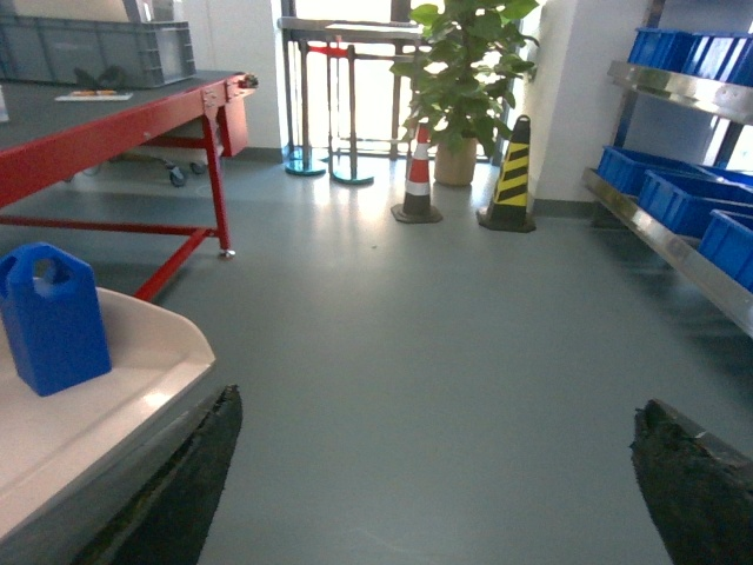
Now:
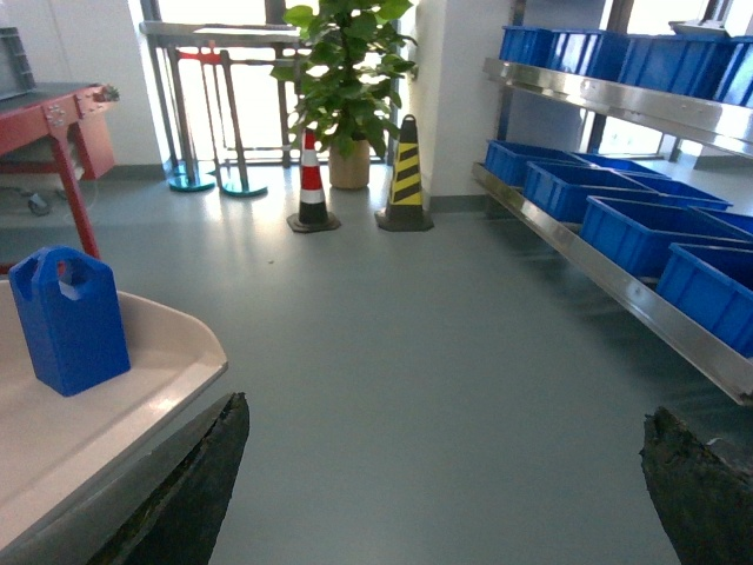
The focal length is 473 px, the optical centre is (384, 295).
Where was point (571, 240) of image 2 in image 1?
[687, 255]
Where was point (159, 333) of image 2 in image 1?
moved
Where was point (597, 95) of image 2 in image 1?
[736, 103]
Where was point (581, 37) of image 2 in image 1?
[728, 40]
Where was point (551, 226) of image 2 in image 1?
[665, 238]
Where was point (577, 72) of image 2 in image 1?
[717, 78]
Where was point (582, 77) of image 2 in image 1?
[722, 83]
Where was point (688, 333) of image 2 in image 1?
out of view
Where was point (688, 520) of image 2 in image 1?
on the gripper
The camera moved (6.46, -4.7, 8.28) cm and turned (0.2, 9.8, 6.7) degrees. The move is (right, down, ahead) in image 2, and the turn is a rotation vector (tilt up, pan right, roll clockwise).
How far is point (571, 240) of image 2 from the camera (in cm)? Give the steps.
Same point in image 1: (687, 255)
Lens distortion: small
Without the rotation = (687, 255) rotated by (-0.2, -9.8, -6.7) degrees = (577, 232)
Parallax in y = 232 - 240 = -8 px, too small to triangulate
Depth by eye ≈ 191.2 cm
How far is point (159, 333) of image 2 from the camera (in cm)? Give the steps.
Same point in image 1: it moved, so can't triangulate
Depth by eye ≈ 34.8 cm
